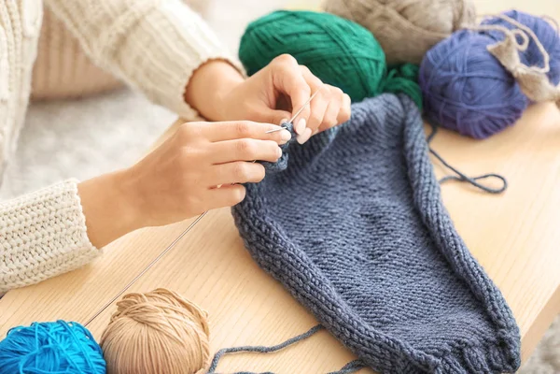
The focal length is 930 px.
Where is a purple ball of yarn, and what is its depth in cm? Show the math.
Position in the image: (469, 87)
Edges: (433, 47), (505, 127)
Size in the image = sqrt((505 - 433)^2 + (127 - 47)^2) = 108 px
True size: about 11.5 cm
Distance from the camera = focal length * true size / size in the image = 930 * 11.5 / 108 = 99.0 cm
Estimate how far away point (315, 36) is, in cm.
97.3
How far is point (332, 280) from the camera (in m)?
0.86
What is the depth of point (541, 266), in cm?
88.4
